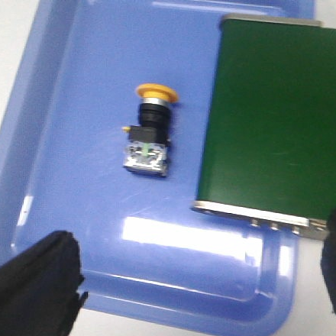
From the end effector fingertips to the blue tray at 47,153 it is 10.8 in.
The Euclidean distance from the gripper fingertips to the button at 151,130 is 8.4 in.
